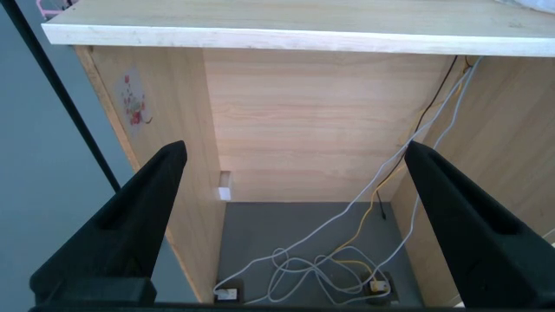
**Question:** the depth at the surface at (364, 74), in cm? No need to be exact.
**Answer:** 73

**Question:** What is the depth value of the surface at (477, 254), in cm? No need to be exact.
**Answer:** 9

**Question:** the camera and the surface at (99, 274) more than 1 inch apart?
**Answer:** Yes.

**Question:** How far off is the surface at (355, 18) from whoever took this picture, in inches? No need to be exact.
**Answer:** 9

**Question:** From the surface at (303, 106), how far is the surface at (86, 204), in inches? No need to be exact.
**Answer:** 37

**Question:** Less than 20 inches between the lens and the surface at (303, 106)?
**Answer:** No.

